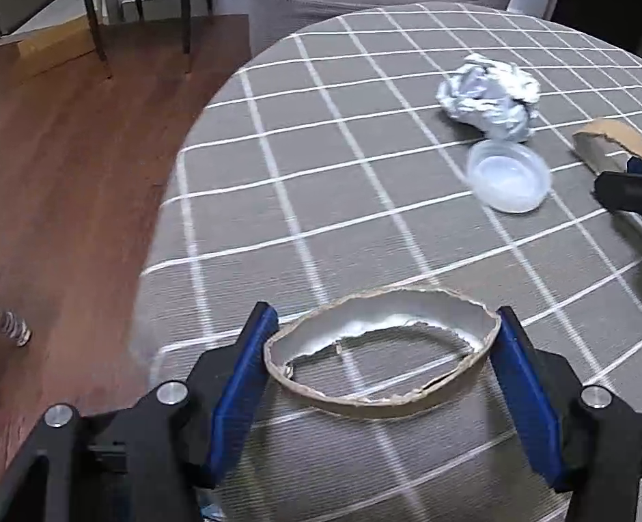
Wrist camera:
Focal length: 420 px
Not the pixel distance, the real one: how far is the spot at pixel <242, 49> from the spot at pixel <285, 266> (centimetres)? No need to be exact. around 132 centimeters
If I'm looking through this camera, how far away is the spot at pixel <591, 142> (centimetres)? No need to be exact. around 20 centimeters
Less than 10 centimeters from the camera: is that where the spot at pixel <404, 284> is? no
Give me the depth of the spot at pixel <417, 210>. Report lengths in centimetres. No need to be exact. around 17 centimeters
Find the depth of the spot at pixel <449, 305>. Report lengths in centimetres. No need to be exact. around 13 centimeters
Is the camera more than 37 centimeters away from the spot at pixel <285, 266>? no
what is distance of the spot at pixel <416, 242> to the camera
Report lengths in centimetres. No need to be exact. around 16 centimeters
